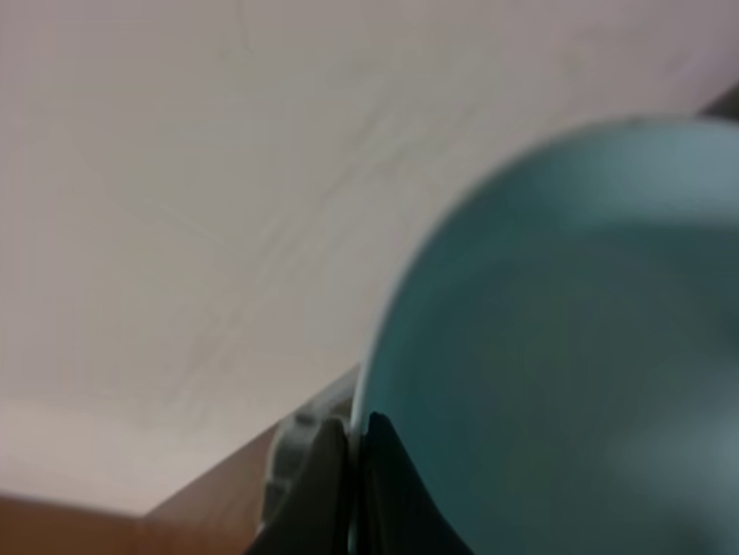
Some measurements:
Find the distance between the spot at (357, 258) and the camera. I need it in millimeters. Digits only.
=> 381
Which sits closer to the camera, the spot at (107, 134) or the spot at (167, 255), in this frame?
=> spot at (107, 134)
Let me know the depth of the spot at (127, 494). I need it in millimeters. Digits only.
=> 999
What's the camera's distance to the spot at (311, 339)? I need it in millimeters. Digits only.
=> 479
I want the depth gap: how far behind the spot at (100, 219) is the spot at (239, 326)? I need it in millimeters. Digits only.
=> 104
